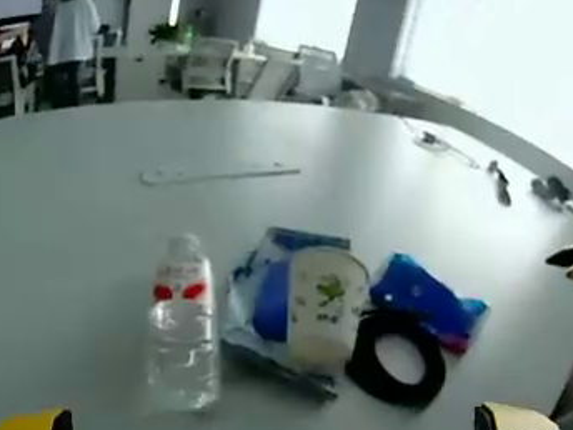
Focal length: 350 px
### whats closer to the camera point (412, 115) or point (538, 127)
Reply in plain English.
It's point (538, 127).

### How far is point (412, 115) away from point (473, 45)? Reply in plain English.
Somewhere around 2.6 ft.

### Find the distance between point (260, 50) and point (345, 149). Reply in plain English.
Best guess: 10.4 ft.

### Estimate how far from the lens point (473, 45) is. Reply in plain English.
Maybe 7.1 ft.

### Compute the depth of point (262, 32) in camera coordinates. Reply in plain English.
Around 13.8 ft.

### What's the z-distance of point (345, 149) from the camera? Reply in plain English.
It's roughly 2.9 ft from the lens.

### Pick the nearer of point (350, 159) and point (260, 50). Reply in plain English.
That's point (350, 159).

